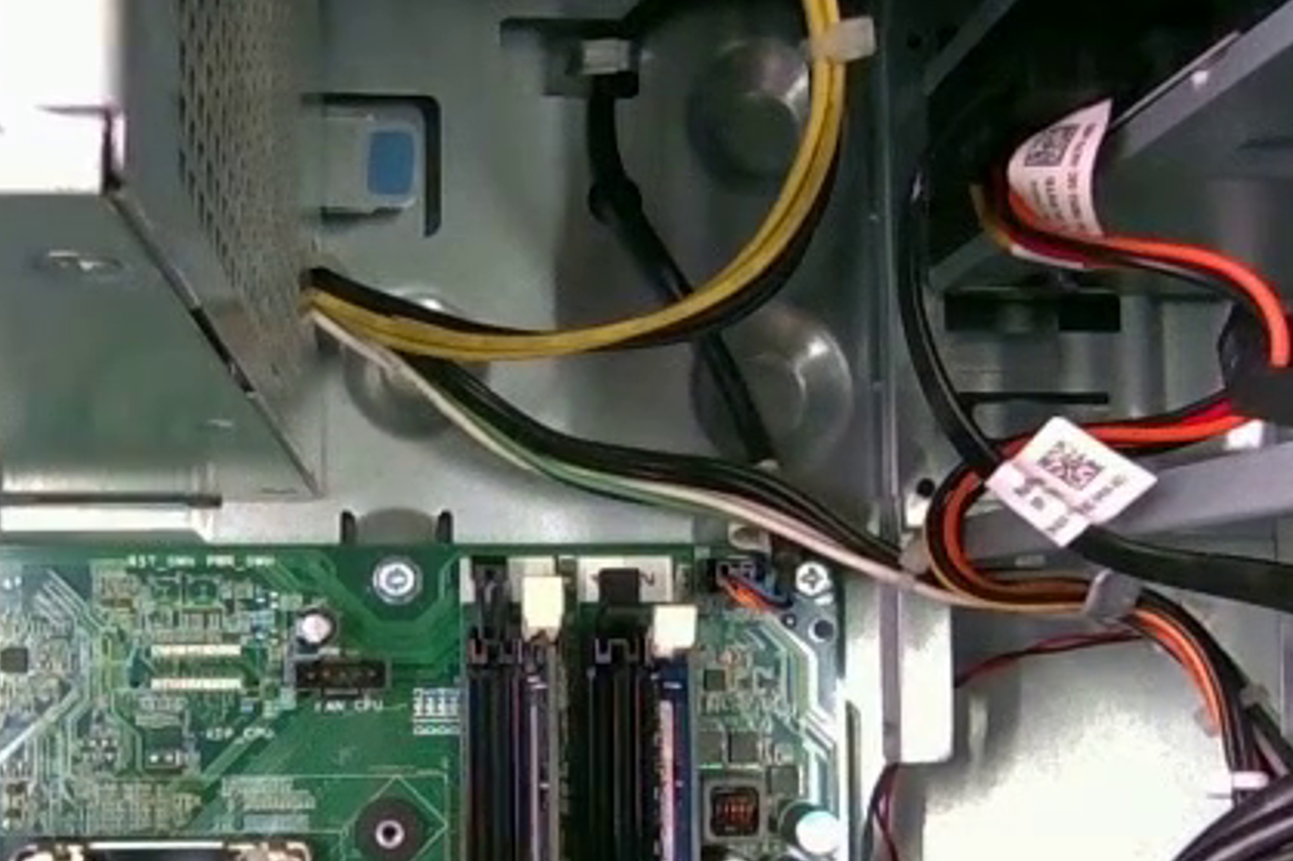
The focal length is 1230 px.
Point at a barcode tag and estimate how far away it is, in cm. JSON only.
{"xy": [1063, 482], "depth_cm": 14.4}
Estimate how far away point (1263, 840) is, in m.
0.162
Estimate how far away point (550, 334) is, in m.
0.183
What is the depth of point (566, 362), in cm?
22.4
